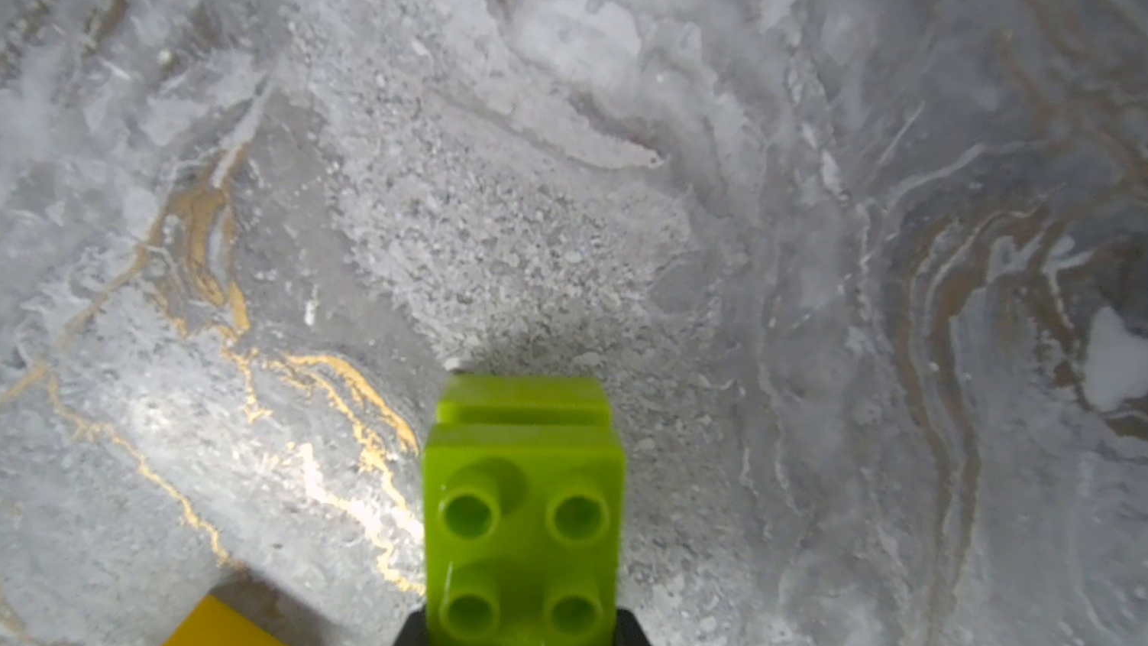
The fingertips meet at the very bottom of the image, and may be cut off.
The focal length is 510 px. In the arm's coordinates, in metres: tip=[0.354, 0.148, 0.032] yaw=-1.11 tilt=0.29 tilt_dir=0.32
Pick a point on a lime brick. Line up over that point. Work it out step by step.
Lime brick: at (522, 591)
Going straight down, the gripper lands at: (529, 642)
Error right in the picture ≈ -0.001 m
Error up in the picture ≈ 0.016 m
Picture right, in the arm's axes = (cos(yaw), sin(yaw)) = (cos(-1.11), sin(-1.11)) = (0.445, -0.896)
Picture up, in the arm's axes = (-sin(yaw), cos(yaw)) = (0.896, 0.445)
Move = error right × picture right + error up × picture up = -0.001 × (0.445, -0.896) + 0.016 × (0.896, 0.445) = (0.014, 0.008) m
Target = tip + move = (0.354, 0.148) + (0.014, 0.008) = (0.368, 0.156) m
Length of the move = √(0.014² + 0.008²) = 0.016 m
Lined up before the move (within 0.02 m)? 0.016 < 0.02, so yes
